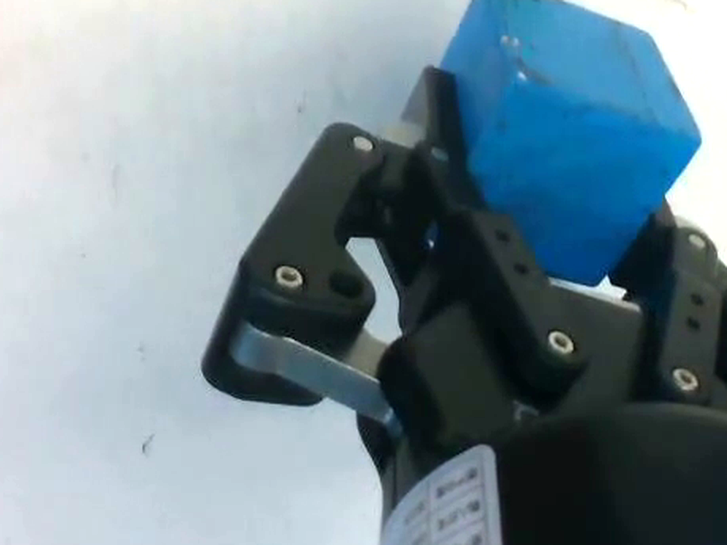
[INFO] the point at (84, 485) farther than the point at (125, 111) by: 15.7 cm
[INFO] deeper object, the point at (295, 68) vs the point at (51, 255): the point at (51, 255)
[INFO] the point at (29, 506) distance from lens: 54.3 cm
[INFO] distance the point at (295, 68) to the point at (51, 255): 14.1 cm
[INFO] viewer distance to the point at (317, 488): 54.3 cm
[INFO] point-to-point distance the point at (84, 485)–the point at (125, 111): 24.4 cm
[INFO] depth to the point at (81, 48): 35.9 cm
